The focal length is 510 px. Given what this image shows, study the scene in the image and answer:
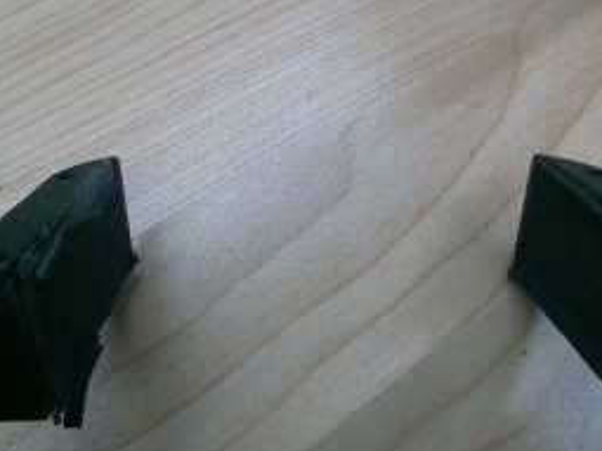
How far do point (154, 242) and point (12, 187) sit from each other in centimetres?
3.4

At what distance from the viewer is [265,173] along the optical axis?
11.0 cm

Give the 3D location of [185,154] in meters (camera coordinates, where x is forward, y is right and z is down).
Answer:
(0.112, -0.025, -0.016)

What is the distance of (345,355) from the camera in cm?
9.6

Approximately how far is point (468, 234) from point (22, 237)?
3.19 inches

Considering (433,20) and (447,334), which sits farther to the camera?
(433,20)

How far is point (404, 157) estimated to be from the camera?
11.2 cm

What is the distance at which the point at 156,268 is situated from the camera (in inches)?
4.02

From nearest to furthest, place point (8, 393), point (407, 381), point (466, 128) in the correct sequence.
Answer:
point (8, 393)
point (407, 381)
point (466, 128)

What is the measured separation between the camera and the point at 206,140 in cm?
11.3

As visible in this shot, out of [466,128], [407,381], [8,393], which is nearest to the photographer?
[8,393]

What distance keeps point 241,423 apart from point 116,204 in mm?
44

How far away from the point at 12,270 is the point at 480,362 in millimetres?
79

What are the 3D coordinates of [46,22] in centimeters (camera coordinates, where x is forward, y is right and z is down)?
(12.5, -6.4, -5.1)

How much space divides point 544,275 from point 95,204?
7.4cm

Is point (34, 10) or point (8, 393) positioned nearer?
point (8, 393)

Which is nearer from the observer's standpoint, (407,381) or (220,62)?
(407,381)

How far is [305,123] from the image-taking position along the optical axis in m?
0.12

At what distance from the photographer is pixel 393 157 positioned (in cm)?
11.2

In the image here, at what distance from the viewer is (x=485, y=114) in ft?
0.38

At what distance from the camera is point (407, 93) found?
0.390ft

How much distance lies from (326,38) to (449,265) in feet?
0.20

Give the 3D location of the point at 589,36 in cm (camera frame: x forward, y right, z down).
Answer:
(12.6, 7.2, -4.7)
